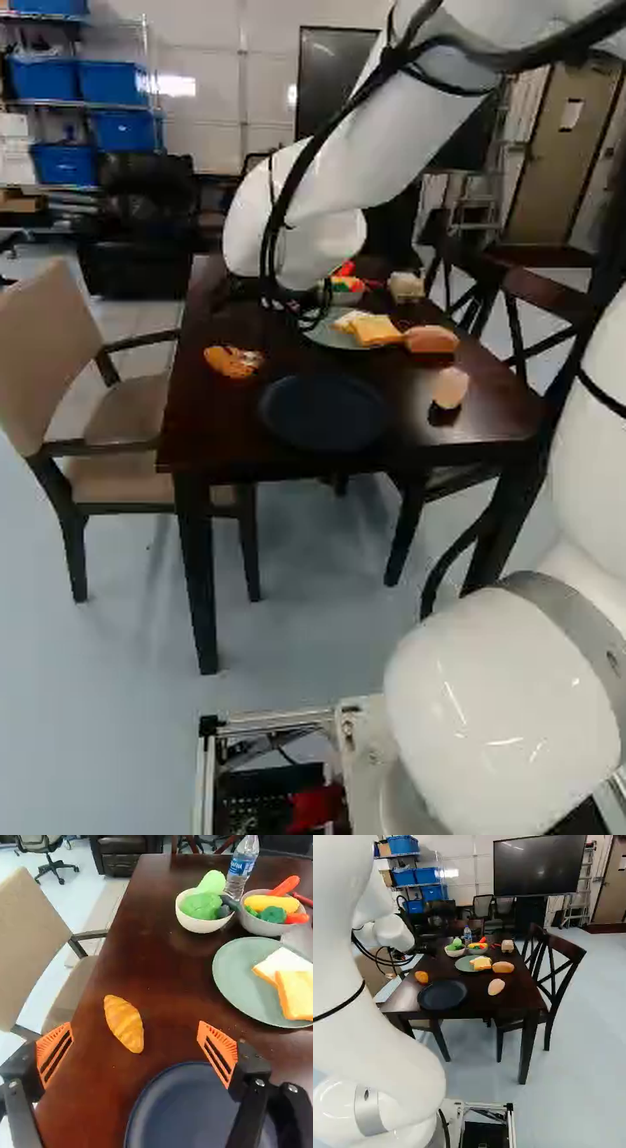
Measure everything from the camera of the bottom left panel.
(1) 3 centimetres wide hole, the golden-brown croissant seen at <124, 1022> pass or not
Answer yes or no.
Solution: no
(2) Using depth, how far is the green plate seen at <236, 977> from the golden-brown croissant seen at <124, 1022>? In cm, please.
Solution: It comes to 29.3 centimetres.
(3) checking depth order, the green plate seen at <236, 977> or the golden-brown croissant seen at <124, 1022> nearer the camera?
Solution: The golden-brown croissant is in front.
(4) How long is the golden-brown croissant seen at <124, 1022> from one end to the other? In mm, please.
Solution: That's around 122 millimetres.
